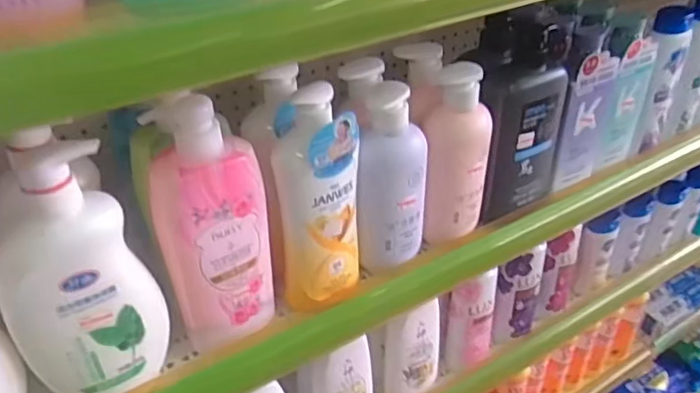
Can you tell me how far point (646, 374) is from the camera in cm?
142.3

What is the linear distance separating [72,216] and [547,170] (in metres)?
0.50

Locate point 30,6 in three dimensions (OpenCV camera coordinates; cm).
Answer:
(-17.7, -10.6, 32.3)

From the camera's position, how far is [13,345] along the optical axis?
0.45m

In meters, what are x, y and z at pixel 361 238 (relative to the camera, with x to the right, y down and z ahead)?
(0.011, 0.043, 0.587)

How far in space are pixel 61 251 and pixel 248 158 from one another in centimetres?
15.1

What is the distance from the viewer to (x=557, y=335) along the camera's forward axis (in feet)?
3.20

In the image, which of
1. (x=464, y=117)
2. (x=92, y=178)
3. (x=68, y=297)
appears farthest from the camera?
(x=464, y=117)

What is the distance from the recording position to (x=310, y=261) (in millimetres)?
542

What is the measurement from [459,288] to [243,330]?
13.32 inches

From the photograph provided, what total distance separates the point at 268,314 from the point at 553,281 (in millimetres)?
499

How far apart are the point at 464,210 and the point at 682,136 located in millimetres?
424

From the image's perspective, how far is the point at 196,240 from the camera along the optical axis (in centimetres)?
46.9

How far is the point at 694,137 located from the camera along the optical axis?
86.5 centimetres

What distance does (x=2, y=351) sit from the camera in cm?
43.7

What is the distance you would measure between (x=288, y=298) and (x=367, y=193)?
0.13 m

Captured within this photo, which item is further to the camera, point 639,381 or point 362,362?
point 639,381

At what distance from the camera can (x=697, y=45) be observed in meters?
0.75

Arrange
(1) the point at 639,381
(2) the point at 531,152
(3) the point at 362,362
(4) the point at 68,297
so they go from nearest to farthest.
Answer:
(4) the point at 68,297 → (2) the point at 531,152 → (3) the point at 362,362 → (1) the point at 639,381

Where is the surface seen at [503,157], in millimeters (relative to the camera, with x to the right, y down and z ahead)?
(169, -43, 642)

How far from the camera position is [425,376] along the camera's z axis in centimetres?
79.9

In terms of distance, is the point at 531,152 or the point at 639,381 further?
the point at 639,381

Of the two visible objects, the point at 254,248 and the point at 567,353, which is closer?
the point at 254,248
